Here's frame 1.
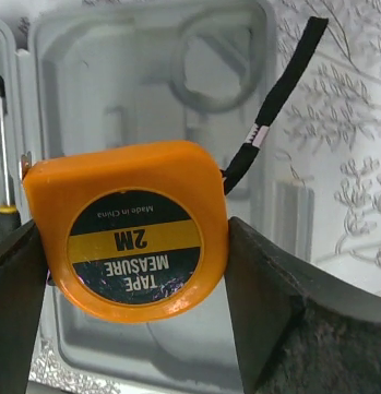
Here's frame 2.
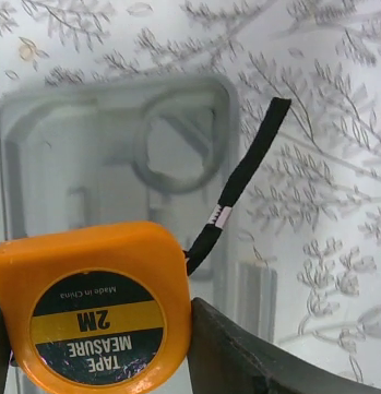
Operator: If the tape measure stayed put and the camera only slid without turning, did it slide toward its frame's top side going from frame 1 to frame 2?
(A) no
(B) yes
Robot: (B) yes
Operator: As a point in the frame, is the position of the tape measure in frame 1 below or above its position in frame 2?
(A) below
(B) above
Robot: (B) above
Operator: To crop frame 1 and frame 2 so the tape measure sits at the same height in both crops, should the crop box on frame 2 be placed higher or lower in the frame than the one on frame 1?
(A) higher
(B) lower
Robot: (B) lower
